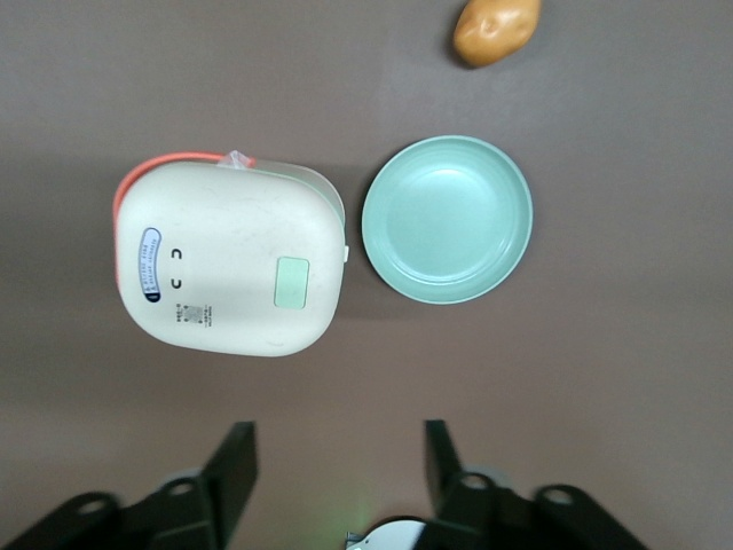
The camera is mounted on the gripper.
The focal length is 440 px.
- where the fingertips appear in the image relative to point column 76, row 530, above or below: above
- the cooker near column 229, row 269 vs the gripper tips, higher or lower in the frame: higher
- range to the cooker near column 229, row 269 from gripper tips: 23.6 centimeters
